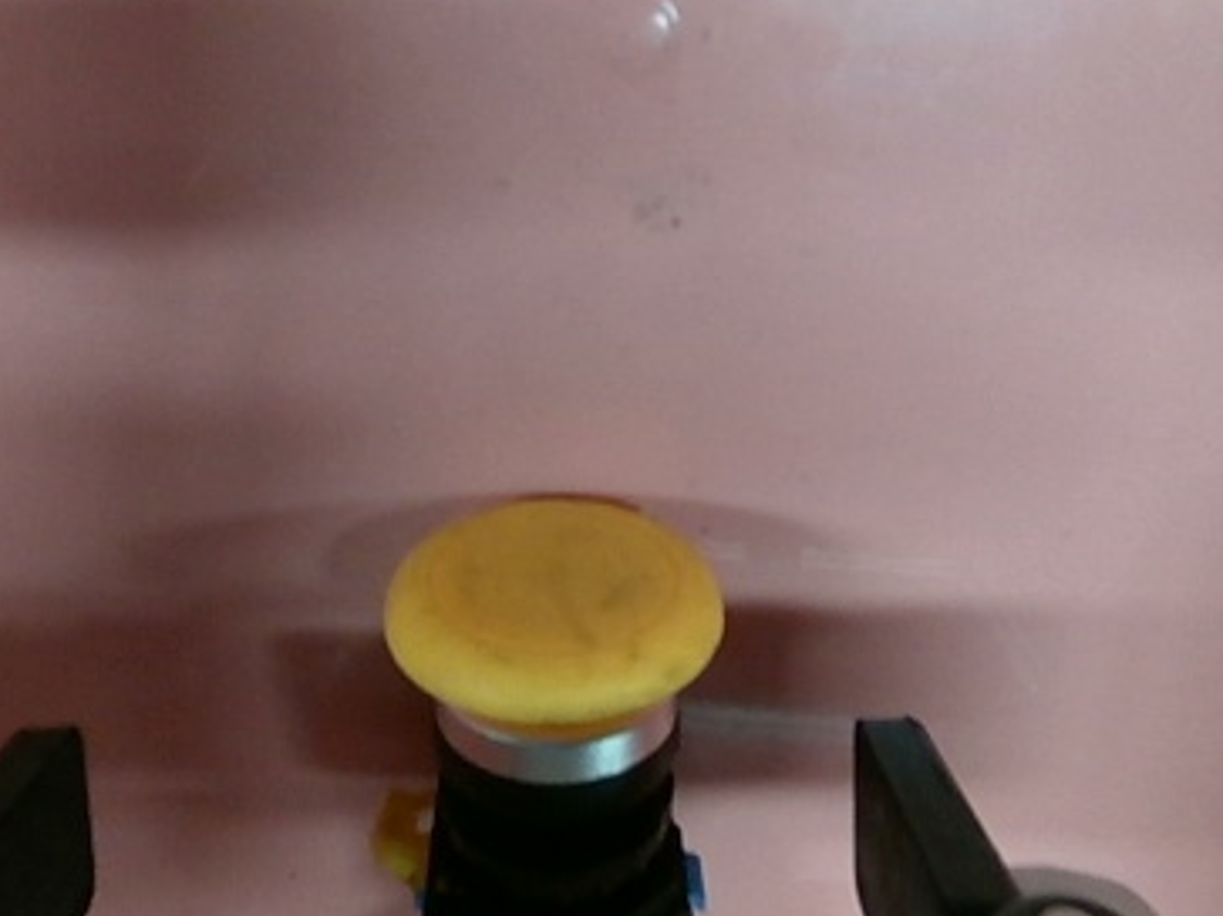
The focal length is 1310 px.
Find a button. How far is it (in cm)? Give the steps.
Pixel: (557, 634)
Opposite edges: (385, 617), (722, 617)
Span in pixels = 722 - 385 = 337 px
Real span: about 3.7 cm
Distance from the camera = focal length * real span / span in pixels = 1310 * 3.7 / 337 = 14.4 cm
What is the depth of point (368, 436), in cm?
16.5
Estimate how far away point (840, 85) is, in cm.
15.2
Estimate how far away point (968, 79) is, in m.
0.152
